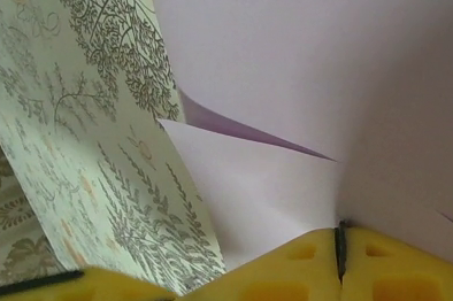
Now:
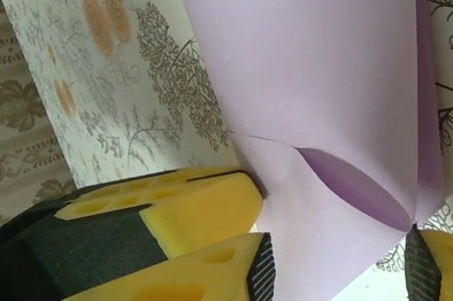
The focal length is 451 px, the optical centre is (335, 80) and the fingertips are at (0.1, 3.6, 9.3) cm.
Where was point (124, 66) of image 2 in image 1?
[40, 13]
